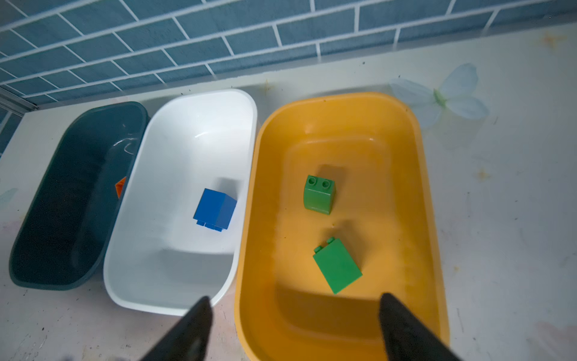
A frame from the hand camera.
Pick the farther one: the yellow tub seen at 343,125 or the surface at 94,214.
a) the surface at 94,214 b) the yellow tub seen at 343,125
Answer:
a
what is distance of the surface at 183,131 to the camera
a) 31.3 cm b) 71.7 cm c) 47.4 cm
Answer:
a
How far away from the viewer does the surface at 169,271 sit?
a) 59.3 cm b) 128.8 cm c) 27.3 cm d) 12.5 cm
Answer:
c
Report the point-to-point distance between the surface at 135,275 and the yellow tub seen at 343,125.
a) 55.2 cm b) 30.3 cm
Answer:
b
